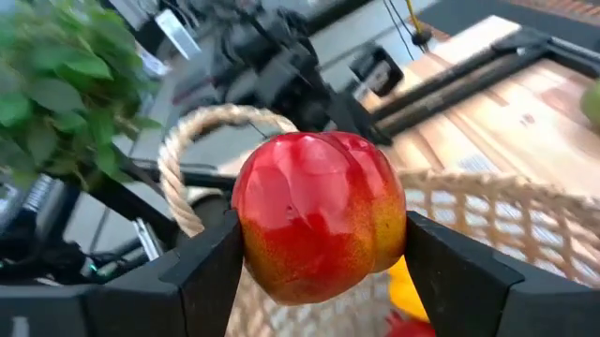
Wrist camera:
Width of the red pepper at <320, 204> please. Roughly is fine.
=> Close to 0.05 m.
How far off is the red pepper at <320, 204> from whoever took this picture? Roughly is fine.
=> About 0.09 m from the camera.
